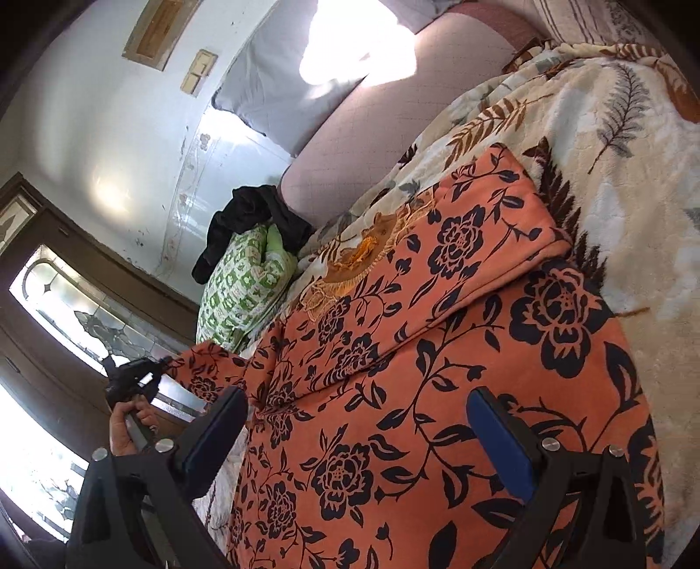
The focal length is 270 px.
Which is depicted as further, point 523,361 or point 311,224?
point 311,224

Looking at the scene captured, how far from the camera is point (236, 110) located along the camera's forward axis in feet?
1.840

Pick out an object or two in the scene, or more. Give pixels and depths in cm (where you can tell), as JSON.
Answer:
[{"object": "grey pillow", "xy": [271, 88], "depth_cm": 49.7}, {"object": "black garment", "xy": [249, 218], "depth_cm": 67.9}, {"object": "leaf-patterned blanket", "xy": [613, 174]}, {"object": "pink headboard", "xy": [372, 131], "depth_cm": 45.3}]

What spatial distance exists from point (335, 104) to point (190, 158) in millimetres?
633

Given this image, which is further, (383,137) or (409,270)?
(383,137)

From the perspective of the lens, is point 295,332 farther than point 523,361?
Yes

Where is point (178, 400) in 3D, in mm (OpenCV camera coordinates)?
(-825, 442, 1002)

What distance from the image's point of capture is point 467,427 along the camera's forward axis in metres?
0.144

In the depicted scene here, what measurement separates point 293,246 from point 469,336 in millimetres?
552

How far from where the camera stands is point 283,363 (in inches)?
16.92

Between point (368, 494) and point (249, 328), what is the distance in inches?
24.06

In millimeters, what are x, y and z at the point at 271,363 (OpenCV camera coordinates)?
(-149, 104, 458)

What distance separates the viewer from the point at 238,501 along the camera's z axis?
12.14 inches

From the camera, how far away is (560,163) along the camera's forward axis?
6.59 inches

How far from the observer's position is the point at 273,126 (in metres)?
0.579

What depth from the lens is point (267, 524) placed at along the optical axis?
0.746ft

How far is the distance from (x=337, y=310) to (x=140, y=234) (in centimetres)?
130.6

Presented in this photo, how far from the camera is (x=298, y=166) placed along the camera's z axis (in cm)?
58.7
